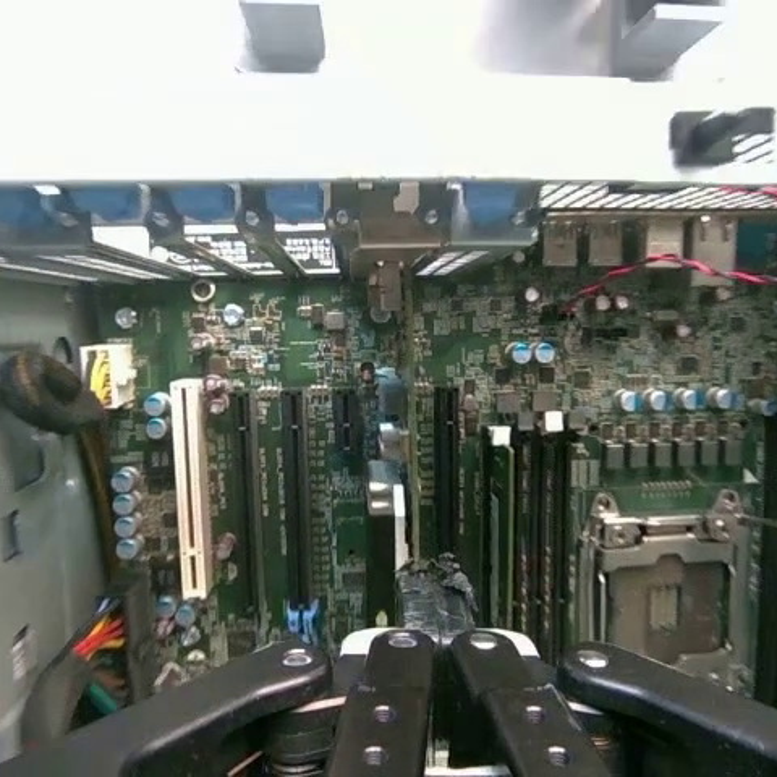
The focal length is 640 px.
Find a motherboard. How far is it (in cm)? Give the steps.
Position in the image: (543, 424)
Endpoints: (112, 447), (763, 452)
Size in pixels = sqrt((763 - 112)**2 + (452 - 447)**2) = 651 px
True size ~ 27.3 cm
Distance = focal length * true size / size in pixels = 640 * 27.3 / 651 = 26.8 cm
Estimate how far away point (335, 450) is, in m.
0.262
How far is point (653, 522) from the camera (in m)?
0.270
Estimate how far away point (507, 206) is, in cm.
13.9
